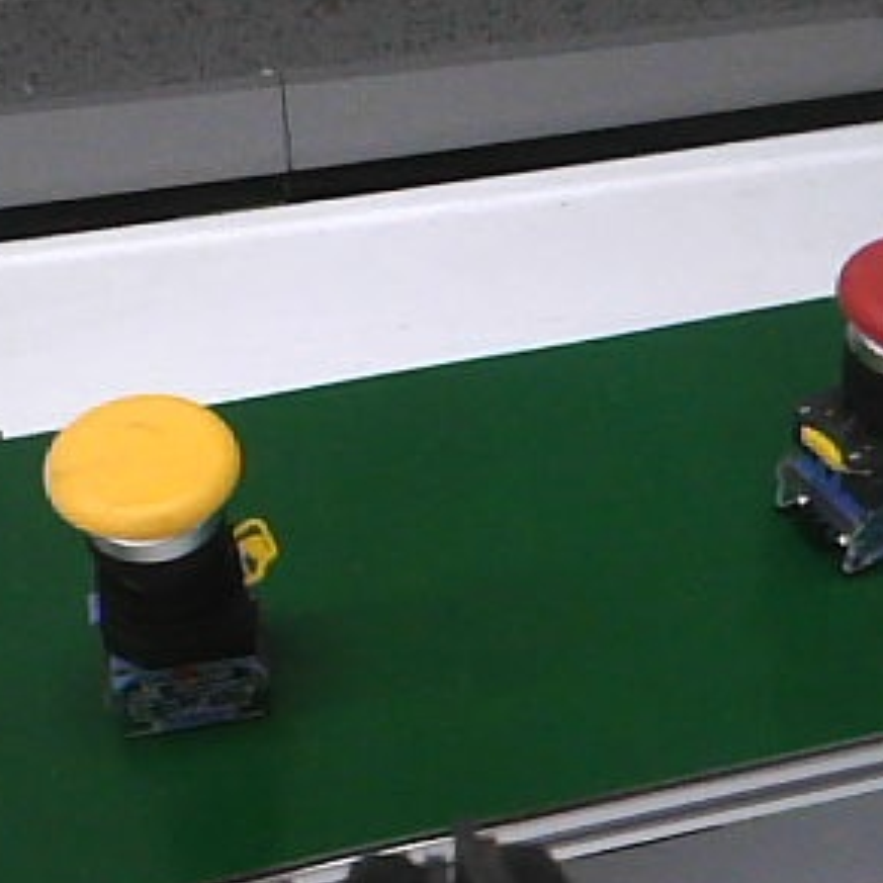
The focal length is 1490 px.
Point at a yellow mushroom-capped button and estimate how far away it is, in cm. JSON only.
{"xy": [141, 468], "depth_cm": 28.6}
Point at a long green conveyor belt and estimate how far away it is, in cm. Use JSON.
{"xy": [544, 599], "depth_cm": 37.0}
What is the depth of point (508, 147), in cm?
60.0
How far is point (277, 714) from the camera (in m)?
0.348
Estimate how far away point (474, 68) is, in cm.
56.6
